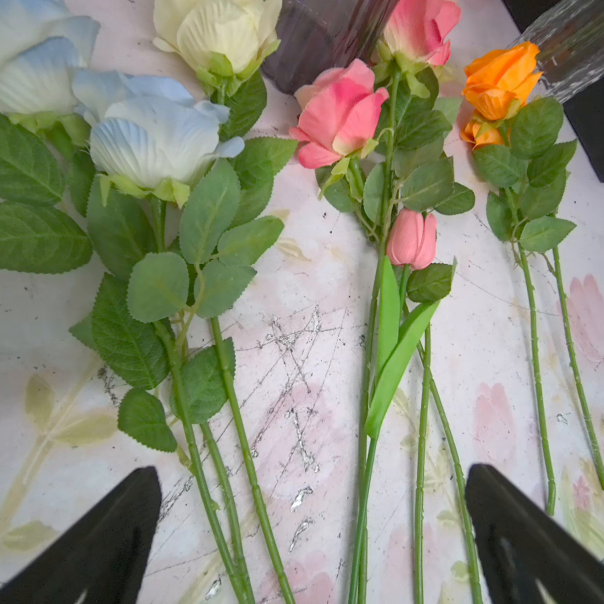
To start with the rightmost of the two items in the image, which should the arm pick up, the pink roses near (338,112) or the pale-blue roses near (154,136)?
The pink roses.

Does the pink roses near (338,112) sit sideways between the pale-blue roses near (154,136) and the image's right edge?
Yes.

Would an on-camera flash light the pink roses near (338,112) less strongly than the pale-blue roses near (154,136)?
Yes.

